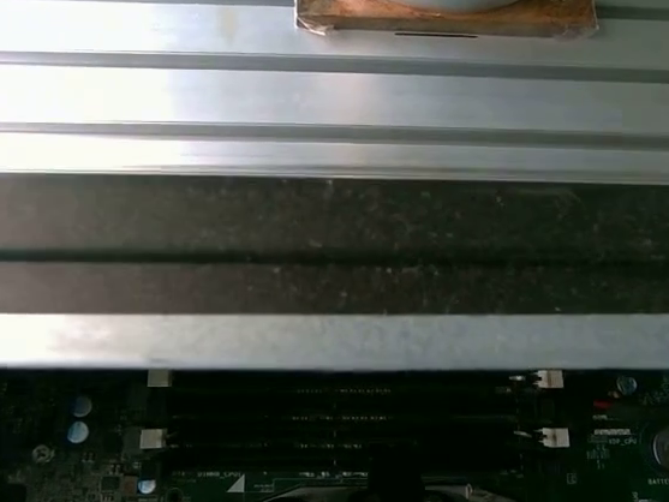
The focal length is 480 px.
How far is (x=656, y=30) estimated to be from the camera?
257 mm

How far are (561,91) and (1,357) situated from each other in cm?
26.8

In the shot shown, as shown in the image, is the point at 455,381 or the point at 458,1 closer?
the point at 455,381

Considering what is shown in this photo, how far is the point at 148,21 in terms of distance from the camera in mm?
245

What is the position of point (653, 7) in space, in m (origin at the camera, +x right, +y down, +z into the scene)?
(0.178, -0.135, 0.261)

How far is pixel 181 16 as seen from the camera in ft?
0.81

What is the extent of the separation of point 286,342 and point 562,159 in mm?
234

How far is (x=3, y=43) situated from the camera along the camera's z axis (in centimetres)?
23.8

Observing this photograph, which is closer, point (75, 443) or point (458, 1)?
point (75, 443)

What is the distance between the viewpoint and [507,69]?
9.74 inches

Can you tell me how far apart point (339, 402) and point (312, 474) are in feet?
0.09

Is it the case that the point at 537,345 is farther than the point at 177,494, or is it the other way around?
the point at 177,494

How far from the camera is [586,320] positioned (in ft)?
0.15

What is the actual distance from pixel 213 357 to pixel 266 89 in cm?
21.6

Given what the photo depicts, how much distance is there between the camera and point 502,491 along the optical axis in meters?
0.18

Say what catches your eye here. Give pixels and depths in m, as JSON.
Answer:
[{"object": "copper-coloured plate", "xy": [321, 7], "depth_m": 0.240}, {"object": "ribbed metal table", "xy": [334, 99], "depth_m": 0.239}]

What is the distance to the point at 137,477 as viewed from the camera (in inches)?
6.87

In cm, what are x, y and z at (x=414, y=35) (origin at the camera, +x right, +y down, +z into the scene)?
(4.2, -11.4, 24.8)
